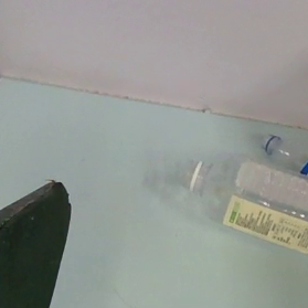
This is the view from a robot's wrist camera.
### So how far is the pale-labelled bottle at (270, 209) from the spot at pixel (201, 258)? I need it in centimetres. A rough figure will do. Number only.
10

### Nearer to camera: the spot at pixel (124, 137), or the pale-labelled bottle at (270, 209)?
pale-labelled bottle at (270, 209)

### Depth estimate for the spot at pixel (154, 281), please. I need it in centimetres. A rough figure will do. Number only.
53

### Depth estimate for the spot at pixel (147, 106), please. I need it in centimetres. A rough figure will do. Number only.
81

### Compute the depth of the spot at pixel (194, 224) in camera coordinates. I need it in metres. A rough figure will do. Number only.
0.61

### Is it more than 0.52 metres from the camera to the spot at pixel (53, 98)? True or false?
true

